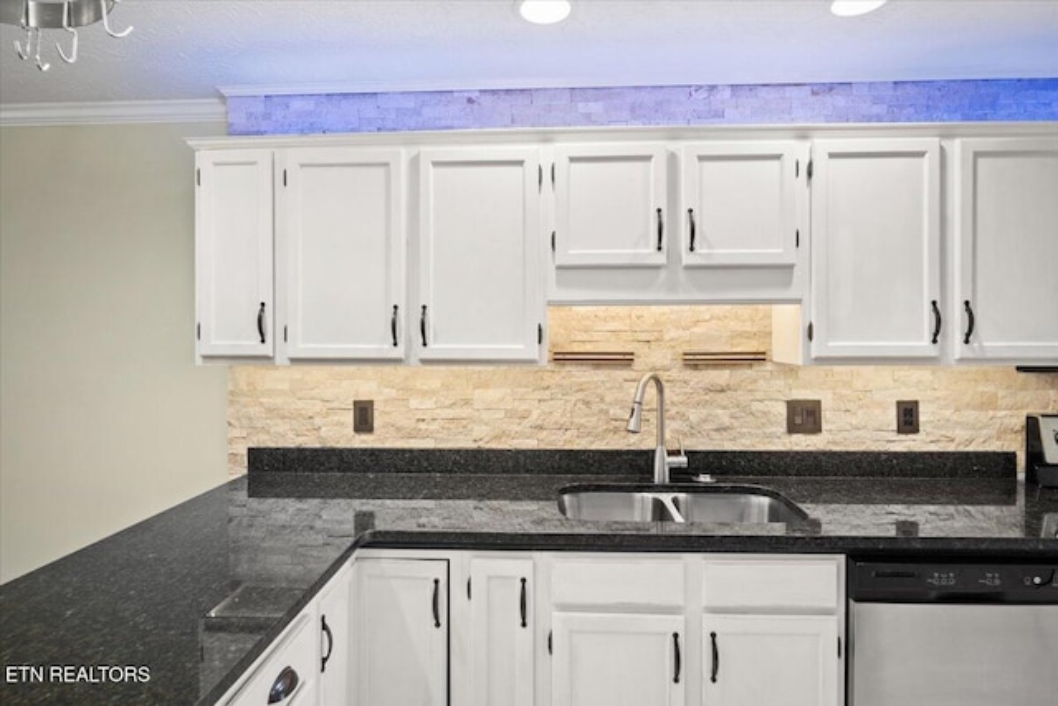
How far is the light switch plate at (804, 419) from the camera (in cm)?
247.9
